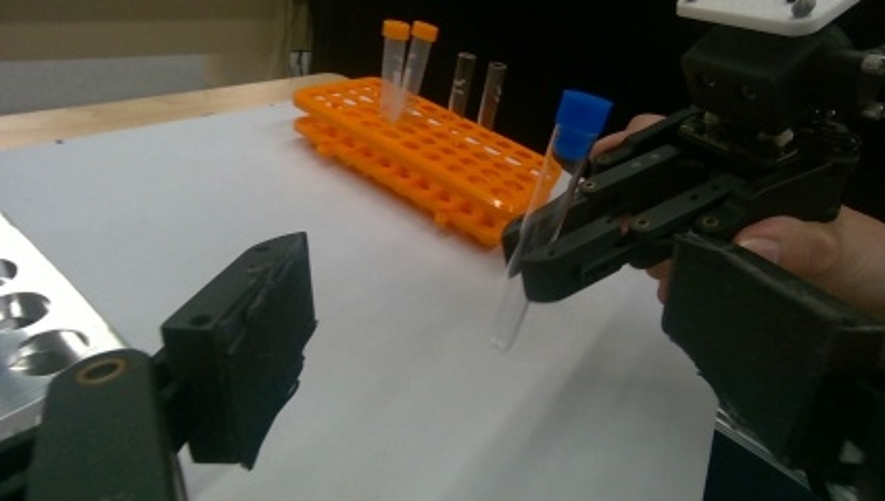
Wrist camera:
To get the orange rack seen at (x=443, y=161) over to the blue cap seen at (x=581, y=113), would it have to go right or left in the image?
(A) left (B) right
(B) right
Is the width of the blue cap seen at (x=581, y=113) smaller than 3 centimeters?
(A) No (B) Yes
(B) Yes
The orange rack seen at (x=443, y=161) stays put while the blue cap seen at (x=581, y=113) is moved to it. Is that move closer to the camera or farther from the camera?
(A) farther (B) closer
(A) farther
